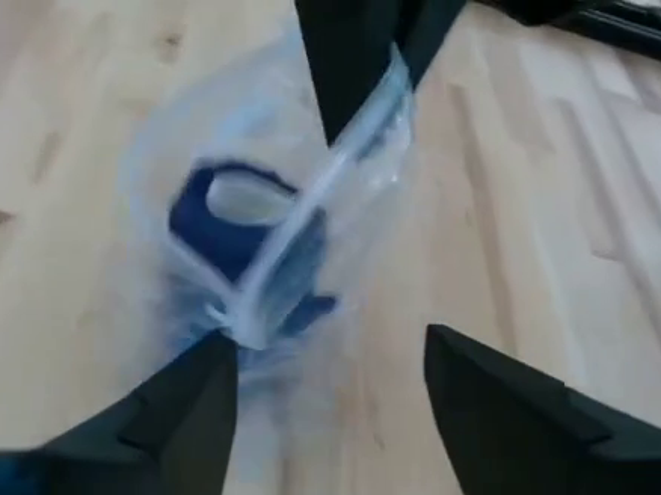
> Moving forward 50mm along where it's aimed, does the hand stay short of the plastic bag near (x=370, y=136)?
a) Yes
b) No
b
> Say whether the arm needs to shift left or right to align with the plastic bag near (x=370, y=136).
a) left
b) right
b
> on the wrist cam picture how far up or down is the plastic bag near (x=370, y=136) from where the fingers aim
a) down 43mm
b) up 43mm
b
